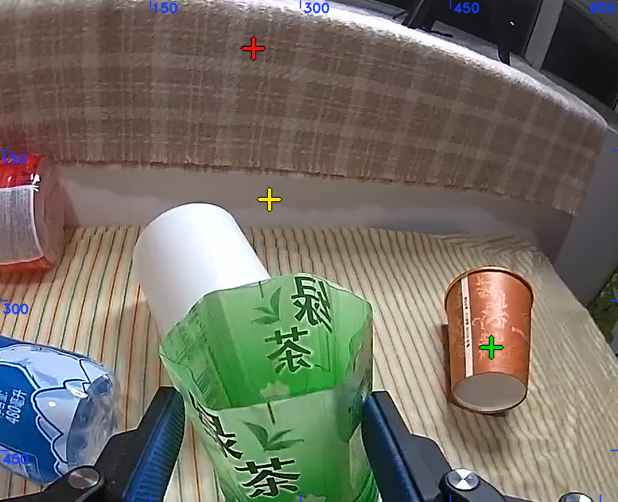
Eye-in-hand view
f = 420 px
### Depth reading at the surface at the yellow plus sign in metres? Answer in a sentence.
I'd estimate 0.351 m.

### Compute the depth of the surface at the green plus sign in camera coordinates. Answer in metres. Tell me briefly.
Depth: 0.243 m.

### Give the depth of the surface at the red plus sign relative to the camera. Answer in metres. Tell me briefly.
Roughly 0.263 m from the viewpoint.

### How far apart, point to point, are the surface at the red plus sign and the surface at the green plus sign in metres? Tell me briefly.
About 0.254 m apart.

